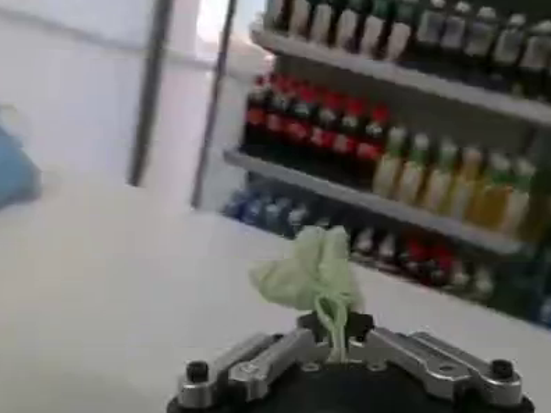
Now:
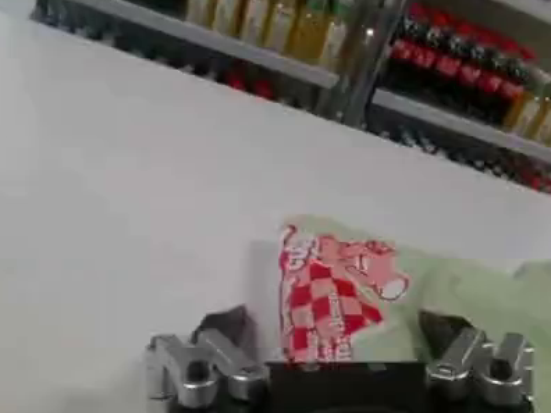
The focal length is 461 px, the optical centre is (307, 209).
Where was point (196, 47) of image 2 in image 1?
[378, 216]
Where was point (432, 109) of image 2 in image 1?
out of view
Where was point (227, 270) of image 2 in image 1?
out of view
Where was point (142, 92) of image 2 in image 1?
[386, 315]
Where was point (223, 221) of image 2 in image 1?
out of view
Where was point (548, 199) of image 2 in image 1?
out of view
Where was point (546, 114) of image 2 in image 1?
out of view
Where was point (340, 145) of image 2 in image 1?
out of view
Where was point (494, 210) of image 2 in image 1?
out of view
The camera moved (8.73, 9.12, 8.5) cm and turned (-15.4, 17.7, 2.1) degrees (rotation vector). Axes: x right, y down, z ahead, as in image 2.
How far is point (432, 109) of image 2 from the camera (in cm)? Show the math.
Same point in image 1: out of view, so can't triangulate
Depth ≈ 129.9 cm
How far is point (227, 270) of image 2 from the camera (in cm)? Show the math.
Same point in image 1: out of view, so can't triangulate
Depth ≈ 25.8 cm
